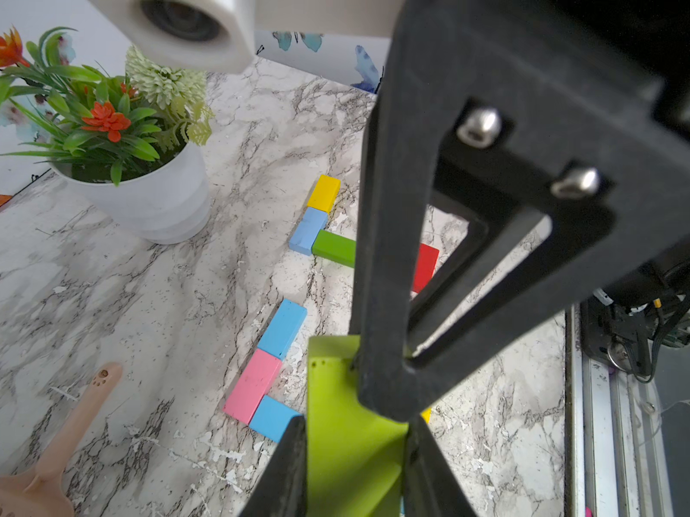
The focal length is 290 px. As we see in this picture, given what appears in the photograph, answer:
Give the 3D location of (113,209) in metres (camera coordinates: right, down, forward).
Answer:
(-0.230, -0.046, 0.294)

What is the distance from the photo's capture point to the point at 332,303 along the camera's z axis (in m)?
0.346

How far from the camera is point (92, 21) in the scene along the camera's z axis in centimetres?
44.2

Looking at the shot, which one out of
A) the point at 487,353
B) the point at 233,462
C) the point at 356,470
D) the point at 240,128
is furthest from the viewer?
the point at 240,128

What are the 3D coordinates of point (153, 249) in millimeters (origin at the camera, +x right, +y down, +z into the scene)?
(-237, -11, 366)

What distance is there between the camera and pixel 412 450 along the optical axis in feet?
0.251

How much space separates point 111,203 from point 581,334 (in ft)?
1.741

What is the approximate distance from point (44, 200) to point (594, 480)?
70.2 cm

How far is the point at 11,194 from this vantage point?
1.362ft

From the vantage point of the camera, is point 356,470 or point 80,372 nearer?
point 356,470

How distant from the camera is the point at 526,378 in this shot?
0.318 metres

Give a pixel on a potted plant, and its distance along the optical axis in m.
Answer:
(134, 179), 0.266 m

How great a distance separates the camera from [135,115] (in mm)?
255

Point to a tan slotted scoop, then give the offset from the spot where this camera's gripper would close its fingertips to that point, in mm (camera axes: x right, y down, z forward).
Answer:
[45, 470], offset (-255, 115, 153)

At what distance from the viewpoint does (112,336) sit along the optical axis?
1.021 feet

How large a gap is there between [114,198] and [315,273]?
21.1cm

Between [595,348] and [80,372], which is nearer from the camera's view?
[80,372]

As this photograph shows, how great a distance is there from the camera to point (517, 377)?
31.8 centimetres

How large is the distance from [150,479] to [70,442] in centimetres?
7.9
